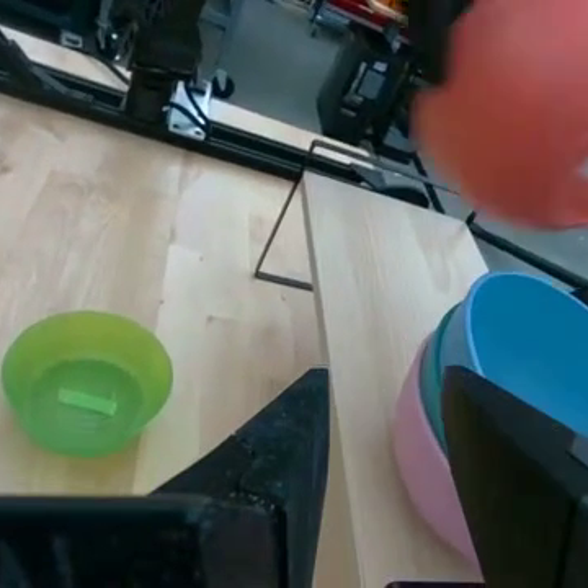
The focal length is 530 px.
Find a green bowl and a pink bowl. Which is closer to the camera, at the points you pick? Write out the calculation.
Green bowl: at (85, 374), depth ~ 43.4 cm
Pink bowl: at (422, 463), depth ~ 27.1 cm
Comparison: 27.1 < 43.4
Closer to the camera: pink bowl
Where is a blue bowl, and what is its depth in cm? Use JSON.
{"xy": [523, 335], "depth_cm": 31.8}
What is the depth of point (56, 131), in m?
0.646
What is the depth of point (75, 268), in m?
0.511
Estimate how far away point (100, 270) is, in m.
0.522
